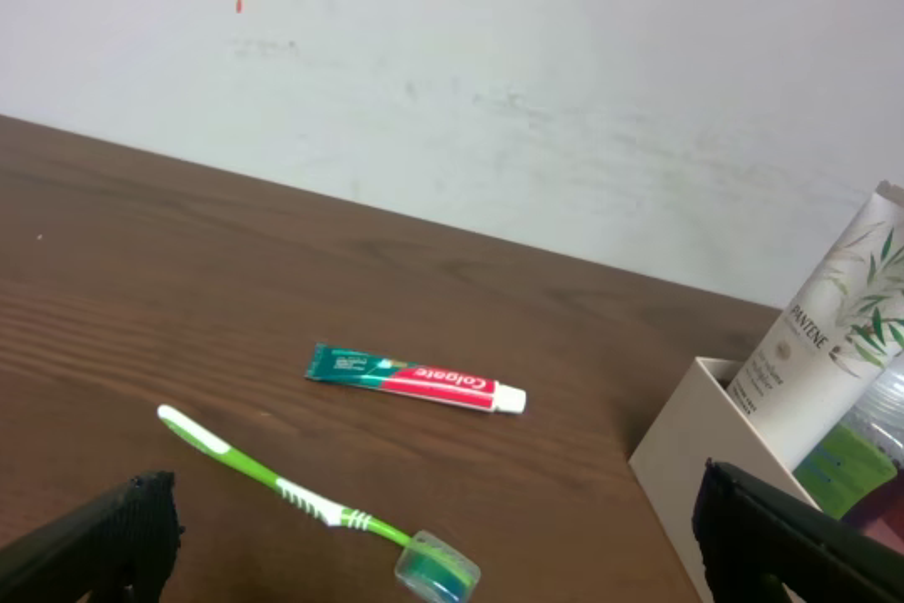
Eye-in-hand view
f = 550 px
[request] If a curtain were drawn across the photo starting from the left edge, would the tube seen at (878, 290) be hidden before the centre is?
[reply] no
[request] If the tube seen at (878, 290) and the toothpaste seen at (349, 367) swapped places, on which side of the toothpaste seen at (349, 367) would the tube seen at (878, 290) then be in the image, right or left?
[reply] left
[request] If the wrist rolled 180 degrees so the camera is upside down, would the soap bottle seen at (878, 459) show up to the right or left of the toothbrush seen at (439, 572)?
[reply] left
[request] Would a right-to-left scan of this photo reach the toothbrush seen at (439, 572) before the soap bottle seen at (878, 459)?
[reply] no
